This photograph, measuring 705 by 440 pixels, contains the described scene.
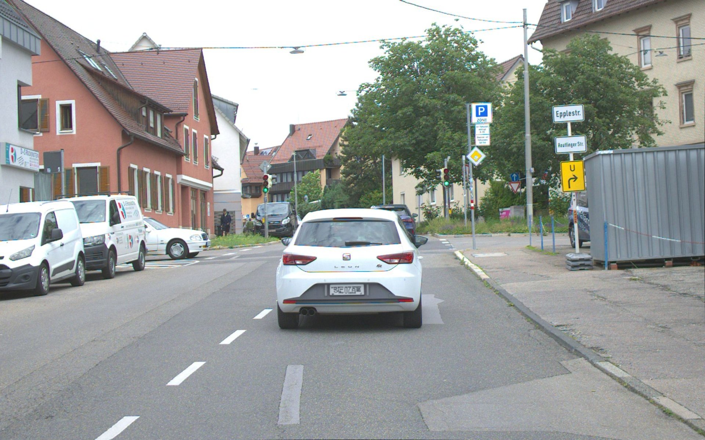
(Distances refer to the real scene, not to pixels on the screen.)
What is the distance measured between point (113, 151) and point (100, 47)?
35.6 feet

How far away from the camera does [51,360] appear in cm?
1282

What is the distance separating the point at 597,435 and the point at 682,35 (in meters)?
57.8

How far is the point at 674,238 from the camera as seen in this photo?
23.2 m

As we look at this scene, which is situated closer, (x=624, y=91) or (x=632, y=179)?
(x=632, y=179)

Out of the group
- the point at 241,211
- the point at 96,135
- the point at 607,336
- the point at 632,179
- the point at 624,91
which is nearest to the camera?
the point at 607,336

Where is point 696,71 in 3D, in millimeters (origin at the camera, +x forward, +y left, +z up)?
(62252, -17153, 7107)

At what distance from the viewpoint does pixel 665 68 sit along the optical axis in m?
64.4

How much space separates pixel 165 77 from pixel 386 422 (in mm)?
53113

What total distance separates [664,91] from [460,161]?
1026 cm

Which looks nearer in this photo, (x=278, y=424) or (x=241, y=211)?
(x=278, y=424)

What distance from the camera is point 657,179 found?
23.2 meters

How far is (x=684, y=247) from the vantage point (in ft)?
75.8

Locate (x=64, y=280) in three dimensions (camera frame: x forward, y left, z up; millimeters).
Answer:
(24388, 5533, -1255)

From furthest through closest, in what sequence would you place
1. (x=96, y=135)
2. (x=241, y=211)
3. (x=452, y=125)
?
(x=241, y=211) > (x=452, y=125) > (x=96, y=135)

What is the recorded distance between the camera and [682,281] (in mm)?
20980

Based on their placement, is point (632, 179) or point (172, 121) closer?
point (632, 179)

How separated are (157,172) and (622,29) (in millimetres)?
28392

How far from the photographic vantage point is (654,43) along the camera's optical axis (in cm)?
6539

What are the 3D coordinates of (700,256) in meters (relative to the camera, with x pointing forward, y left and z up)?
(23.13, -6.45, -0.74)

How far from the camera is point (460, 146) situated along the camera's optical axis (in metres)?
62.9

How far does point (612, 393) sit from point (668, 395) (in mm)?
508

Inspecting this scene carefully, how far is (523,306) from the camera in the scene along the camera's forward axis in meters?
17.9
